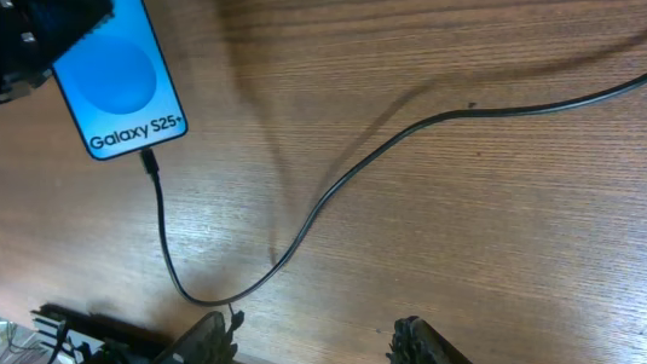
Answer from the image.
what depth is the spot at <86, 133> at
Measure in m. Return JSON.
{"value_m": 0.277}
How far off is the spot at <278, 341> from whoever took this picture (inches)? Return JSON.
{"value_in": 14.9}
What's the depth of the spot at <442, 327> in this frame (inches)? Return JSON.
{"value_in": 11.7}
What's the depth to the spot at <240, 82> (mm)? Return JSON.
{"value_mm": 325}
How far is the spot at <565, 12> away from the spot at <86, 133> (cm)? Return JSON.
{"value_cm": 31.5}
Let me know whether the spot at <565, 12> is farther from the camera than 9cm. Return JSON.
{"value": true}
